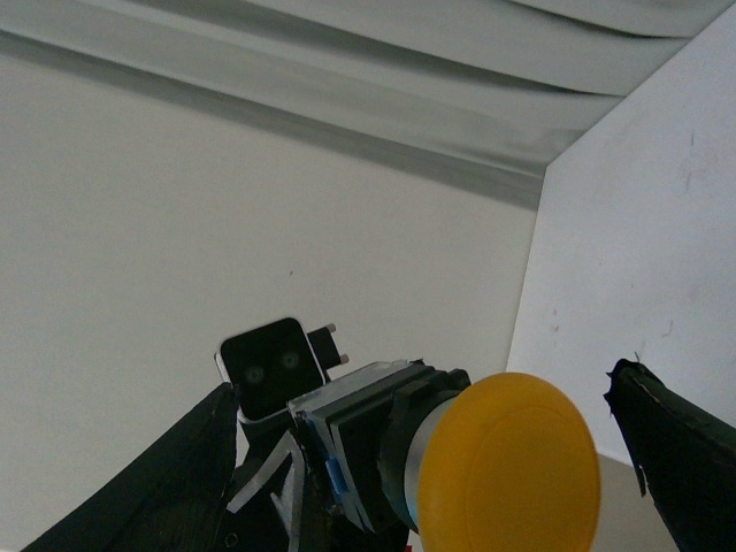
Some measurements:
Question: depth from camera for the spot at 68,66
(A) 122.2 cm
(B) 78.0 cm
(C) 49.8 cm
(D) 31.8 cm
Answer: (B) 78.0 cm

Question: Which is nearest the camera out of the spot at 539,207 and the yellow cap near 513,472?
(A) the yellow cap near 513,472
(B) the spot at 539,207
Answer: (A) the yellow cap near 513,472

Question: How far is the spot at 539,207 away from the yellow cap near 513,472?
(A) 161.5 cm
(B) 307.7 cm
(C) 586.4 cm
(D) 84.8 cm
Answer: (D) 84.8 cm

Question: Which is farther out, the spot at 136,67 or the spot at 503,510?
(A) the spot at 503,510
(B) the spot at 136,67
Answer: (B) the spot at 136,67

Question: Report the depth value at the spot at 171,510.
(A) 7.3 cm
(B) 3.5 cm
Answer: (A) 7.3 cm

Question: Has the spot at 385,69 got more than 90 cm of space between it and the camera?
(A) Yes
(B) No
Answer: (B) No

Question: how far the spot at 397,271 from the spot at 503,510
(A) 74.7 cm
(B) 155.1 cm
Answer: (A) 74.7 cm

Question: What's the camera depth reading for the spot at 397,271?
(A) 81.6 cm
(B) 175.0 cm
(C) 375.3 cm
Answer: (A) 81.6 cm

